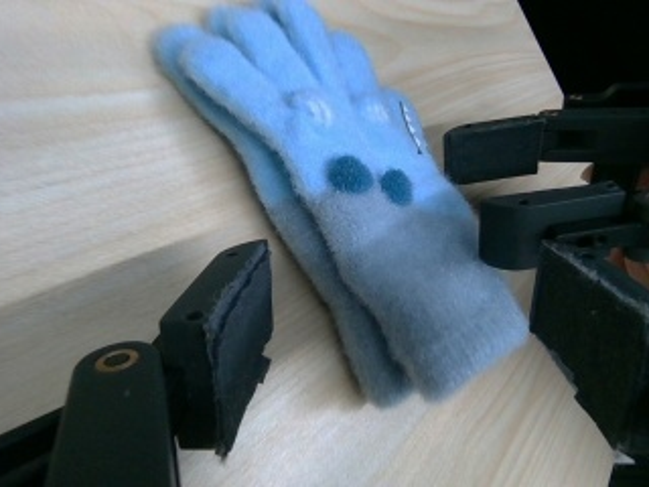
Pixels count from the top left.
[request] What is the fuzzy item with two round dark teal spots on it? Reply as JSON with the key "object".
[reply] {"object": "glove"}
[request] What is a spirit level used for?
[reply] A spirit level is used to check whether a surface is perfectly horizontal or vertical.
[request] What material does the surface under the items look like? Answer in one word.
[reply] Wood
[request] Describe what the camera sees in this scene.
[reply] A pair of fuzzy gloves, blue towards the fingers and greyer at the cuffs, lies stacked on a pale wood-grain surface. Black gripper parts reach in from the left and right sides of the view. The top right corner beyond the surface is dark.
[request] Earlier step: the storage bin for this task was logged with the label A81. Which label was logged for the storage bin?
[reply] Label A81
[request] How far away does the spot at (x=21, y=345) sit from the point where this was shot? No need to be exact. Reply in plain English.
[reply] I'd say 9cm.
